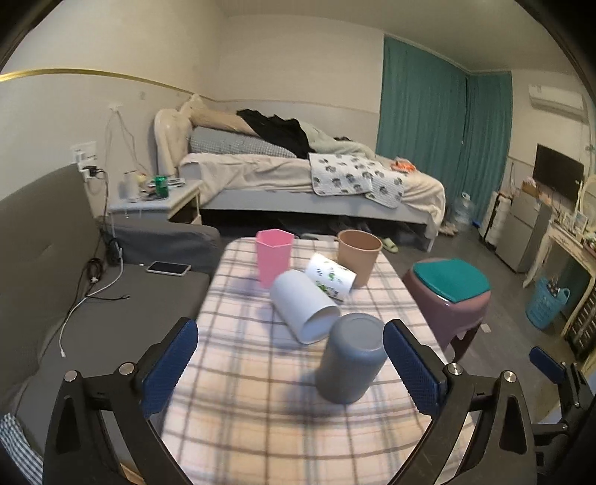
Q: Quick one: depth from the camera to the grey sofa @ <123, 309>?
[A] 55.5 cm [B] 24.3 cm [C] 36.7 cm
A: A
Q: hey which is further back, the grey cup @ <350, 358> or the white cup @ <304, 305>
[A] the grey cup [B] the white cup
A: B
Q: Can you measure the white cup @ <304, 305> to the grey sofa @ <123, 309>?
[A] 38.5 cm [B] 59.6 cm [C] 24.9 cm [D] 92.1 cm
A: B
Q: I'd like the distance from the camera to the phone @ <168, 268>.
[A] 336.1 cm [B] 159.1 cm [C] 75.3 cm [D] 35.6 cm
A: C
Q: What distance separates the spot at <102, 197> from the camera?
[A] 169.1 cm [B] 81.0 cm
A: B
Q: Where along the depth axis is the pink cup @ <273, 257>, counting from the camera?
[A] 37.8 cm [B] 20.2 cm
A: A
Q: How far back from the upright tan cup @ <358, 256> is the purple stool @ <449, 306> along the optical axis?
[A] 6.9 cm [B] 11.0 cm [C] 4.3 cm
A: A
